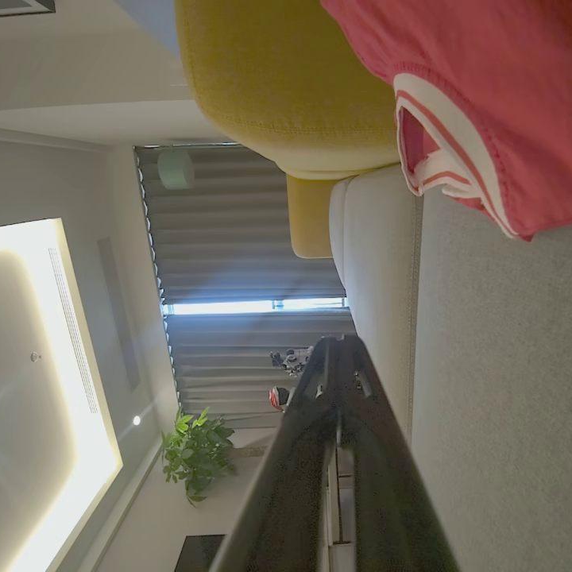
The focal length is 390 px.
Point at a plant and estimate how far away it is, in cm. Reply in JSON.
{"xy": [195, 446], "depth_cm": 353.7}
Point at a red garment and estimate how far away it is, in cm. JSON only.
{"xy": [492, 64], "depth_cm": 14.6}
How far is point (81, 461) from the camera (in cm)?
328.5
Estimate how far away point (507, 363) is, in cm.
22.8
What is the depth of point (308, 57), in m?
0.490
